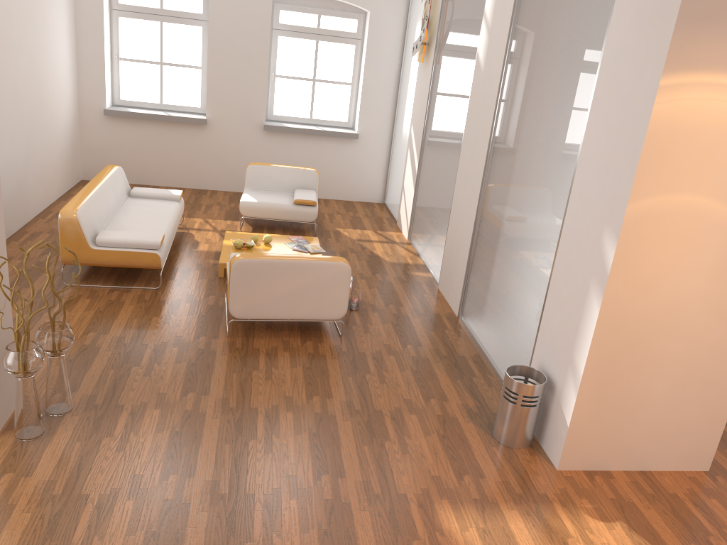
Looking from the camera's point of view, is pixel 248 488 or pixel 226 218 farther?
pixel 226 218

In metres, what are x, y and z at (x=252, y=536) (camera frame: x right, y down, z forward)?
(-0.52, 1.24, 2.96)

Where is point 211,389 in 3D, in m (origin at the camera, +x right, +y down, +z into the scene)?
(-0.99, 0.76, 4.10)

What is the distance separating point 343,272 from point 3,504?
2634mm

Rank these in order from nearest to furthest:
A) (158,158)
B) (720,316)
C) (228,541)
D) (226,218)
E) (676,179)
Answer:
1. (228,541)
2. (676,179)
3. (720,316)
4. (226,218)
5. (158,158)

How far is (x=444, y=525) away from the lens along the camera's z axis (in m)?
3.17

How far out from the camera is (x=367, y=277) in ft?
21.0

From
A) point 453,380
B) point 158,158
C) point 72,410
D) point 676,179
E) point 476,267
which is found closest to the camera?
point 676,179

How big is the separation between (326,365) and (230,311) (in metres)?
0.83

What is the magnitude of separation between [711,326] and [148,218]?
4.95 meters

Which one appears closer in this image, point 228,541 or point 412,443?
point 228,541

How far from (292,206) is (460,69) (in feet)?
8.16

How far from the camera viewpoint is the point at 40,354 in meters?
3.31

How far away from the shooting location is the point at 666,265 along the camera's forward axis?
10.9 feet

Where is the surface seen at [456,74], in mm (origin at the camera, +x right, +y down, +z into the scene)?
(916, -1955, 6226)

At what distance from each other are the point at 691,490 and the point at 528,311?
141 centimetres

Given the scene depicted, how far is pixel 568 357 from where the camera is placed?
12.0ft

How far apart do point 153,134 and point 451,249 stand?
4861mm

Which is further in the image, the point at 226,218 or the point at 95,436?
the point at 226,218

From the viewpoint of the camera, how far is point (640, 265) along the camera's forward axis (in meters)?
3.29

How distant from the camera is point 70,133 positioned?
26.6 ft

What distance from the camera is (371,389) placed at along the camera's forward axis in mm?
4336

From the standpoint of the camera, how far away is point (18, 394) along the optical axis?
3.34 m
